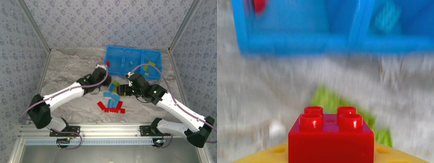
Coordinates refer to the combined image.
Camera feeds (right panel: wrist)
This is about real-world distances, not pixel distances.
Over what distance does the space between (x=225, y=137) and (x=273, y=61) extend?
11.9cm

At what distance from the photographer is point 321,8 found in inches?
13.23

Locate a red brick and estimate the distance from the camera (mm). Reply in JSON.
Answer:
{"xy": [330, 154], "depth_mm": 65}

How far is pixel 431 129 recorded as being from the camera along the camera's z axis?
0.316 metres

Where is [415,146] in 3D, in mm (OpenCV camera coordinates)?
(144, 104, 297)

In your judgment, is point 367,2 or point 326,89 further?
point 326,89

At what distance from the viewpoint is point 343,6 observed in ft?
0.867

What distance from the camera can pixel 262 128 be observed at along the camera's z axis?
0.248 meters

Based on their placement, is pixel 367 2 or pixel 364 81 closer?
pixel 367 2

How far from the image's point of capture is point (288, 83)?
27.7cm

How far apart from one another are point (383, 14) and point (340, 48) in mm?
135

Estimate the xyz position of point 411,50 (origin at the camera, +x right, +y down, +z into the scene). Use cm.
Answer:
(14.8, -5.3, 32.3)

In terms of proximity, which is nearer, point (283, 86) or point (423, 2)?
point (283, 86)

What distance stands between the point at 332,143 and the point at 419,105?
30.7cm

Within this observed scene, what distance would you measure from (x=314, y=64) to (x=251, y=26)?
11.1 cm

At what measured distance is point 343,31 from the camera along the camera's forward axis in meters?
0.268

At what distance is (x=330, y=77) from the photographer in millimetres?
299

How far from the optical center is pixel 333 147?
0.066m
